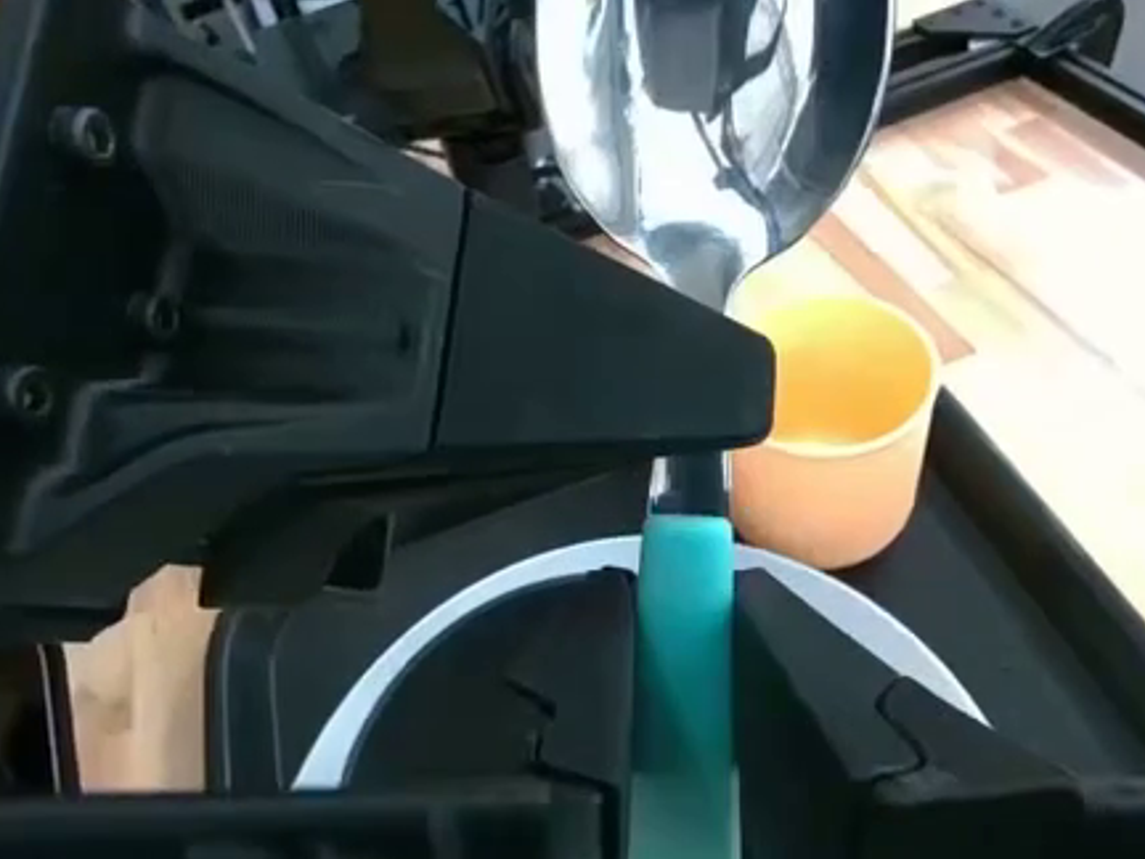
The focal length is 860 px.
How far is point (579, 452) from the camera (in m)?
0.09
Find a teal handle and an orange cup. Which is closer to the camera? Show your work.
Teal handle: at (685, 807), depth ~ 9.2 cm
Orange cup: at (820, 483), depth ~ 31.6 cm
Comparison: 9.2 < 31.6
Closer to the camera: teal handle
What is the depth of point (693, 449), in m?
0.10
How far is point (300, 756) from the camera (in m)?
0.36
